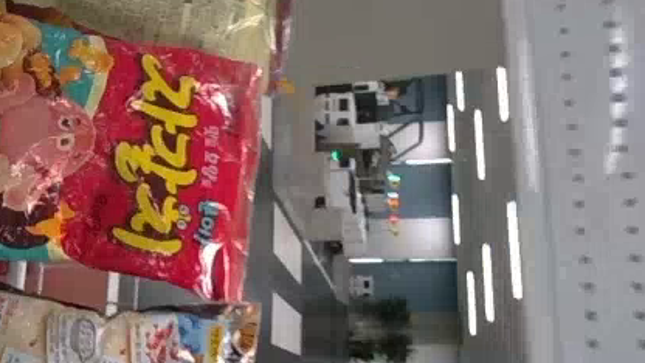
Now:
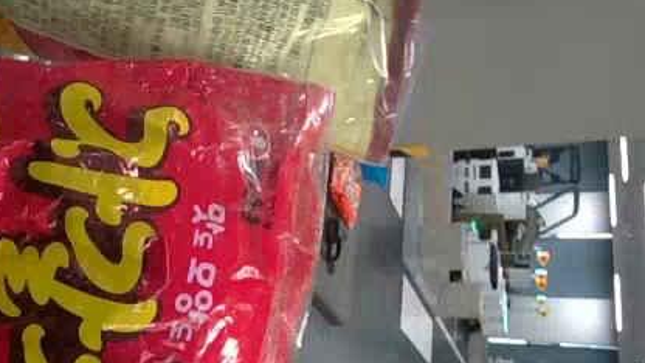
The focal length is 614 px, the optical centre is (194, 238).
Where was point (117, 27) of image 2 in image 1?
[137, 25]
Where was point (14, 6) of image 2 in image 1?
[77, 13]
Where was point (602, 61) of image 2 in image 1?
[429, 9]
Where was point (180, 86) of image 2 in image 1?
[192, 64]
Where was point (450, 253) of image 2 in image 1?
[314, 181]
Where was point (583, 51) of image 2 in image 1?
[414, 1]
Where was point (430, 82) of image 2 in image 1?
[293, 26]
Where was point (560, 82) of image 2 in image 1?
[398, 27]
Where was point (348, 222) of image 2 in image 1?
hidden
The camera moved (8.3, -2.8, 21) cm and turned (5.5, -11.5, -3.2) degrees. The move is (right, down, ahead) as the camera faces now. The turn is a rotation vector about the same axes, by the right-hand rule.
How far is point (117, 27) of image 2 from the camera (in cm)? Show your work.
In image 1: (137, 25)
Lens distortion: small
With the camera's turn undone = (137, 25) rotated by (-5.5, 11.5, 3.2) degrees = (271, 89)
Parallax in x = 271 - 117 = 154 px
Pixels from centre = 271 - 194 = 77 px
Depth = (focal length * move right - pixels from centre * move ahead) / parallax = (614 * 8.3 - 77 * 21) / 154 = (5096.2 - 1617) / 154 = 3479.2 / 154 = 22.6 cm
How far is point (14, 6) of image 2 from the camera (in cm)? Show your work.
In image 1: (77, 13)
Lens distortion: small
With the camera's turn undone = (77, 13) rotated by (-5.5, 11.5, 3.2) degrees = (214, 78)
Parallax in x = 214 - 14 = 200 px
Pixels from centre = 214 - 194 = 20 px
Depth = (focal length * move right - pixels from centre * move ahead) / parallax = (614 * 8.3 - 20 * 21) / 200 = (5096.2 - 420) / 200 = 4676.2 / 200 = 23.4 cm
